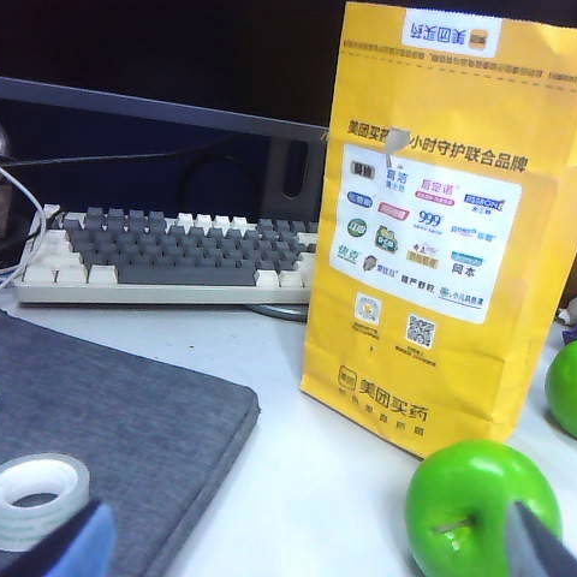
[request] Relative to my fingertips, how far to the side is the tape roll at [30, 499]?
A: left: 5.9in
B: right: 5.9in
[reply] A
[request] Distance the end effector must still advance to come level with the tape roll at [30, 499]?
A: 2.5in
B: 4.5in
[reply] B
